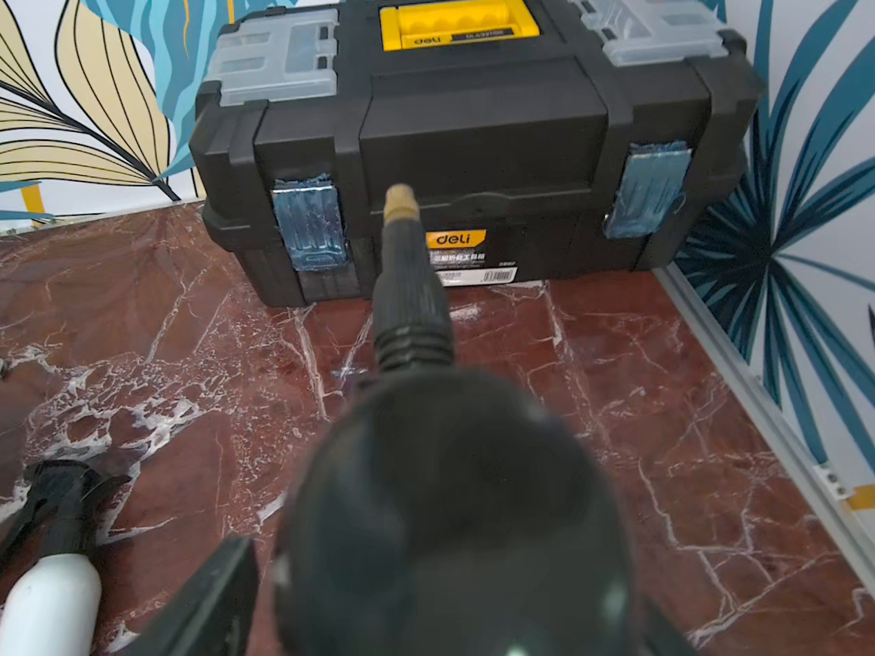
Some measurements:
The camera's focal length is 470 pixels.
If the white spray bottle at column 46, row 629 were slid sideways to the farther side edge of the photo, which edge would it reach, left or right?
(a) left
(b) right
(b) right
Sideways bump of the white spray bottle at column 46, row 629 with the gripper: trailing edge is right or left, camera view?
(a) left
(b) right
(b) right
